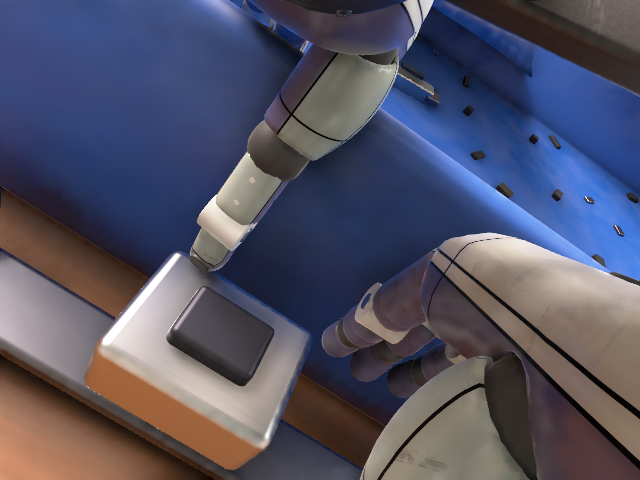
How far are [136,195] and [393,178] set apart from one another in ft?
0.431

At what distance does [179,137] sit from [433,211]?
11.2 centimetres

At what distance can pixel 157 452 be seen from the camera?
23.5cm

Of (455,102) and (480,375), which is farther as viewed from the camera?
(455,102)

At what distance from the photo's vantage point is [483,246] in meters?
0.111

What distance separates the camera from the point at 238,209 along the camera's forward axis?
172 millimetres

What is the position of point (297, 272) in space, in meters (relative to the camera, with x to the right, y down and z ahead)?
(-0.011, 0.016, 0.239)

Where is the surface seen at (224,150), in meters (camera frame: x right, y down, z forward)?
(-0.041, -0.038, 0.206)

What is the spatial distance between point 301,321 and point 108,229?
0.385 ft

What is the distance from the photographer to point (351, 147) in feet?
0.608

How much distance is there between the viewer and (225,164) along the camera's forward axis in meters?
0.210

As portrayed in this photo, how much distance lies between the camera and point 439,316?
110 millimetres

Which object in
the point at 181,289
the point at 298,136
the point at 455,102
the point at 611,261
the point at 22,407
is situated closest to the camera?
the point at 298,136

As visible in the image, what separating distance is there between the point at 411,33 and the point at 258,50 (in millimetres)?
61

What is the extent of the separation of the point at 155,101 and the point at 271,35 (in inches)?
2.34

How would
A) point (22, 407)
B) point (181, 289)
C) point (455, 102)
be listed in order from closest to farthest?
point (181, 289) → point (22, 407) → point (455, 102)

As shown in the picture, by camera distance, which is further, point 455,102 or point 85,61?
point 455,102

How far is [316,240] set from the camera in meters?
0.221

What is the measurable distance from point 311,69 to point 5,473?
0.206 m

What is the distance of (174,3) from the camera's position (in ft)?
0.564

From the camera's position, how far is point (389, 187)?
0.627 ft

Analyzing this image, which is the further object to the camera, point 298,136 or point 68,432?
point 68,432

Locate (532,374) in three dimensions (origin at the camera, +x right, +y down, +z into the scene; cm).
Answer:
(3.2, 2.0, 7.2)
